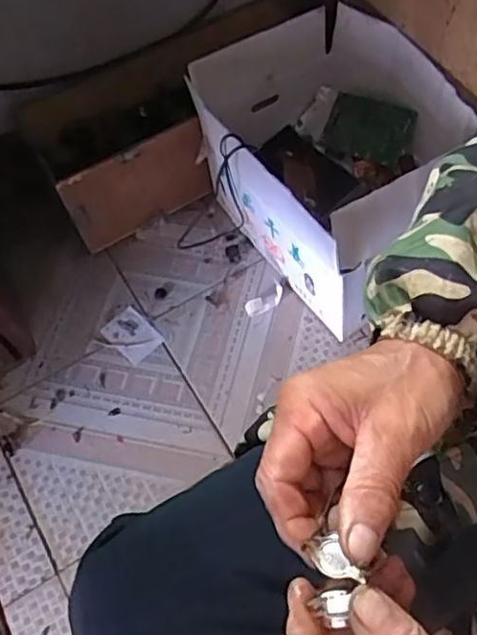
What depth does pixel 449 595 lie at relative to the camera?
39.2cm

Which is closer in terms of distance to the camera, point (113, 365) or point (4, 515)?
point (4, 515)

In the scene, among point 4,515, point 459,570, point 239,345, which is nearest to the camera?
point 459,570

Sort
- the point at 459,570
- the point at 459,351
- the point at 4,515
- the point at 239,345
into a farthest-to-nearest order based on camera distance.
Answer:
the point at 239,345
the point at 4,515
the point at 459,570
the point at 459,351

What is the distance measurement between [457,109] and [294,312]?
1.473 feet

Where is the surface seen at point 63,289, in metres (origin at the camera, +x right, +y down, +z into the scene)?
(-0.336, -0.055, 1.292)

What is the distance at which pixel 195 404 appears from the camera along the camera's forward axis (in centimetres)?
112.9

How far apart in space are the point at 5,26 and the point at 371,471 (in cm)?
109.3

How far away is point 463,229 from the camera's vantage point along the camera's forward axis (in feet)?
1.084

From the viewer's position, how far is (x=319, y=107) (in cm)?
129.9

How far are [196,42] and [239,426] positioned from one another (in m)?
0.792

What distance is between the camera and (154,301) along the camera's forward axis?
4.124 ft

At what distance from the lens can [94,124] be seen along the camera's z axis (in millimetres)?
1359

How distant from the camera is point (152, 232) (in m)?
1.344

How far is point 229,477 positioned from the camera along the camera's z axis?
1.798 feet

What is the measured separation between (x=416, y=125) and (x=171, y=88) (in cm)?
54.8

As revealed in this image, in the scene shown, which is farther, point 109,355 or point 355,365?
point 109,355

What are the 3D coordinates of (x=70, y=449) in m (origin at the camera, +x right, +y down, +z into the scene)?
(-0.278, 0.220, 1.116)

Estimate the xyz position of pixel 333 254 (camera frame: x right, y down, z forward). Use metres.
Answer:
(0.135, -0.089, 0.900)

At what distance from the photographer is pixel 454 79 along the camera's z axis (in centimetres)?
98.9

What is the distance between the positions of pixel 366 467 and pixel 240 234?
1.025 meters

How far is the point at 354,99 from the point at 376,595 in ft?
3.490
